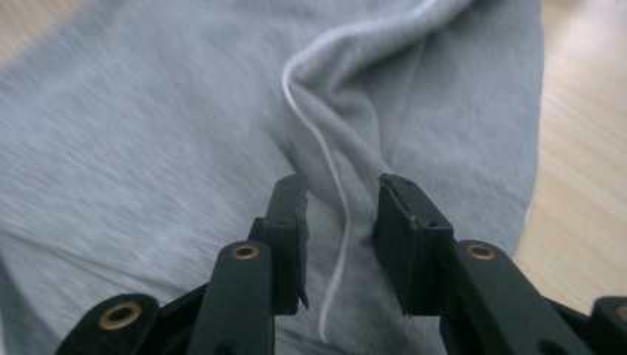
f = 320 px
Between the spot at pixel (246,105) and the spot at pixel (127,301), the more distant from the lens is the spot at pixel (246,105).
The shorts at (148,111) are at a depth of 6.5 inches.
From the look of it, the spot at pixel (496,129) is 6.7 inches from the camera.
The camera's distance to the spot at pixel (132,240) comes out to 4.4 inches.
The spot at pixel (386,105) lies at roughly 6.8 inches from the camera.
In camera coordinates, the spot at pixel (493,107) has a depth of 7.0 inches.
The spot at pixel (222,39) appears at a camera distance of 7.4 inches.
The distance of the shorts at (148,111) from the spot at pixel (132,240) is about 3.1 inches.
